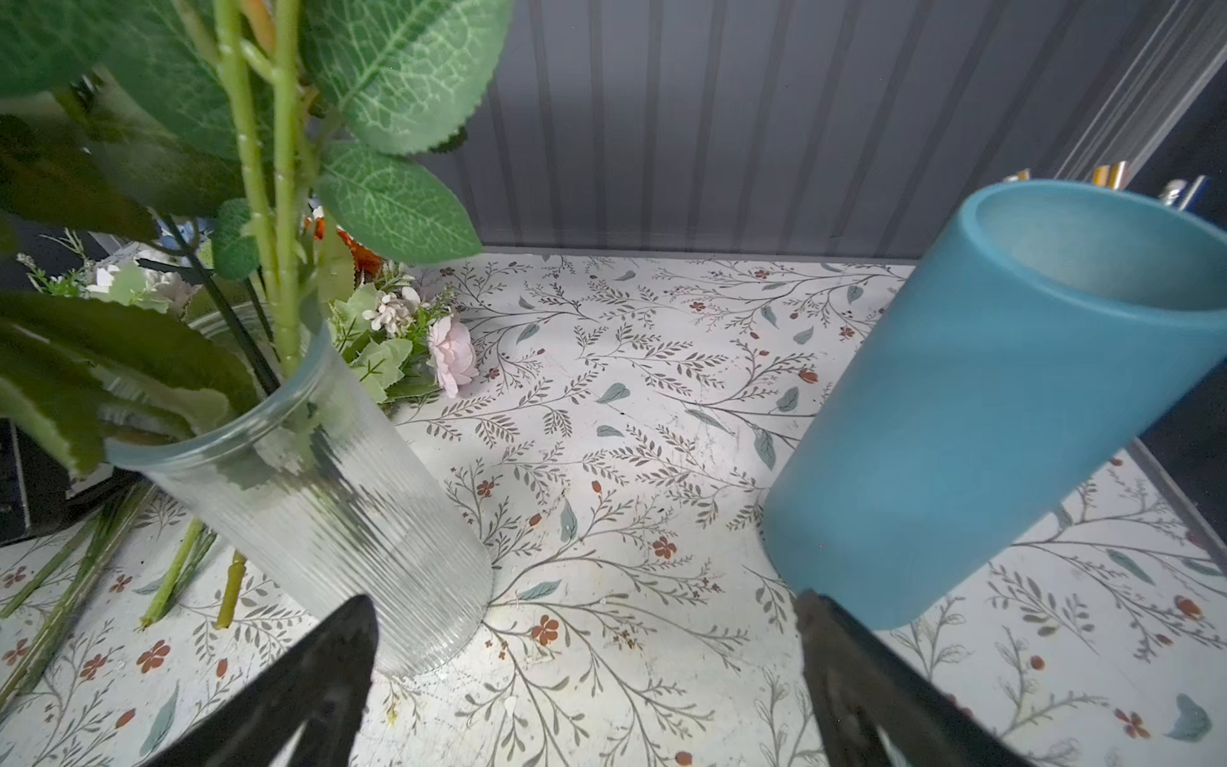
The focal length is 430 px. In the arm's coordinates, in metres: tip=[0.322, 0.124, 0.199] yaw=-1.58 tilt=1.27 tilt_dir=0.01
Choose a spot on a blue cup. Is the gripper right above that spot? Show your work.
Blue cup: pixel (1050, 328)
Where the gripper would land: (613, 756)
Error right in the picture ≈ 0.126 m
Error up in the picture ≈ 0.061 m
Picture right, in the arm's axes = (cos(yaw), sin(yaw)) = (cos(-1.58), sin(-1.58)) = (-0.009, -1.000)
Picture up, in the arm's axes = (-sin(yaw), cos(yaw)) = (1.000, -0.009)
Move = error right × picture right + error up × picture up = 0.126 × (-0.009, -1.000) + 0.061 × (1.000, -0.009) = (0.060, -0.127) m
Target = tip + move = (0.322, 0.124) + (0.060, -0.127) = (0.382, -0.003) m
Distance to move = √(0.060² + (-0.127)²) = 0.140 m
Lined up (within 0.02 m)? 0.140 ≥ 0.02, so no
